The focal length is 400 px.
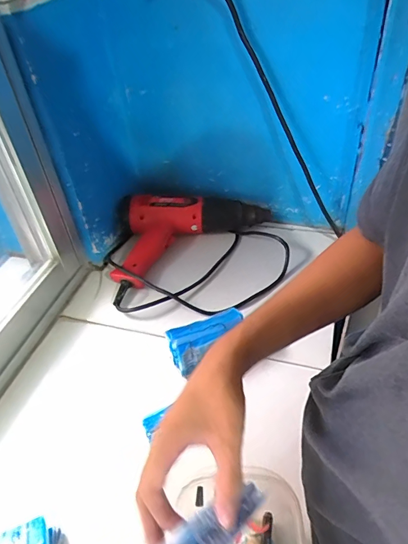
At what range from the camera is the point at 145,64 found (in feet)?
2.066

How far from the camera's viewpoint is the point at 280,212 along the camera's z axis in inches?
29.39

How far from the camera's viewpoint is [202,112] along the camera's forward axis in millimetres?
682

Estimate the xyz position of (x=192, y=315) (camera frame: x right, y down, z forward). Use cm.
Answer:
(-1.8, 6.8, 62.5)

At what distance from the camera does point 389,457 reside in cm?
25.7

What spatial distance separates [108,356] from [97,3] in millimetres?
496

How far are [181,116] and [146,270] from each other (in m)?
0.274

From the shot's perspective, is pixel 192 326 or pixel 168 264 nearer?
pixel 192 326

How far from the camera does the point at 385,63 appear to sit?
503mm

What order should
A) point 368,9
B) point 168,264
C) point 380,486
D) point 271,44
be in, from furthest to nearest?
point 168,264
point 271,44
point 368,9
point 380,486

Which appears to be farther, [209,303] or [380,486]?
[209,303]

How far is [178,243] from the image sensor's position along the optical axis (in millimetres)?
705

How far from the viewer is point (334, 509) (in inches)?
12.04

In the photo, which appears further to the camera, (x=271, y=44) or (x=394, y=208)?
(x=271, y=44)

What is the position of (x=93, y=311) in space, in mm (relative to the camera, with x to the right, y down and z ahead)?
(-176, 63, 634)

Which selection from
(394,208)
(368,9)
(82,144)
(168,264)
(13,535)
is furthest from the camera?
(168,264)

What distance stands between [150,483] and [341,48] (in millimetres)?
559

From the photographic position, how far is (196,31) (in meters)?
0.588

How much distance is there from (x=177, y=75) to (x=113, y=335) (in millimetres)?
437

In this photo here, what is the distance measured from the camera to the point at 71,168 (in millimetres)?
592

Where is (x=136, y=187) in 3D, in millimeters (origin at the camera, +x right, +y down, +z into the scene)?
(-126, -158, 744)

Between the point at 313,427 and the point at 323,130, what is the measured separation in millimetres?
449
